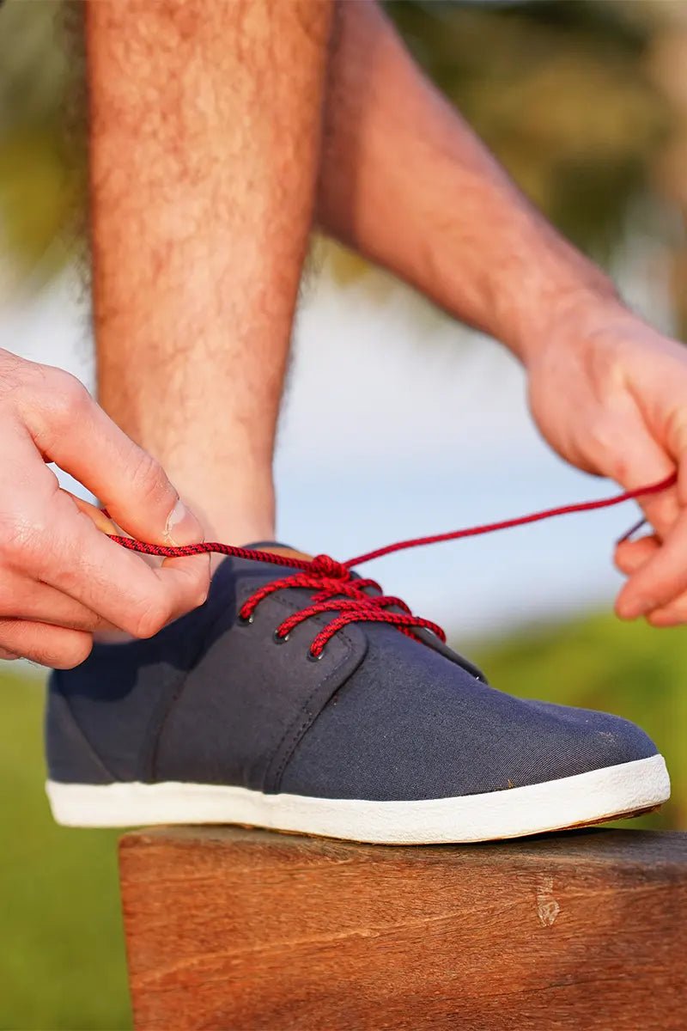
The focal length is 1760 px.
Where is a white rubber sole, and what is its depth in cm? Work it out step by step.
Position in the image: (377, 818)
Endpoints: (52, 813), (665, 797)
Span in the image = sqrt((665 - 52)^2 + (813 - 797)^2) = 613 px
True span ≈ 27.5 cm
Depth = focal length * true span / span in the image = 1760 * 27.5 / 613 = 79.0 cm
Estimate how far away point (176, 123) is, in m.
0.944
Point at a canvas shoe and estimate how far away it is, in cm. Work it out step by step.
Position in the image: (325, 726)
Endpoints: (51, 695), (665, 767)
Span in the image = sqrt((665 - 51)^2 + (767 - 695)^2) = 618 px
True span ≈ 29.3 cm
Depth = focal length * true span / span in the image = 1760 * 29.3 / 618 = 83.4 cm
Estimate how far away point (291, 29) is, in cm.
93.5
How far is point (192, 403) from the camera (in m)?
0.918
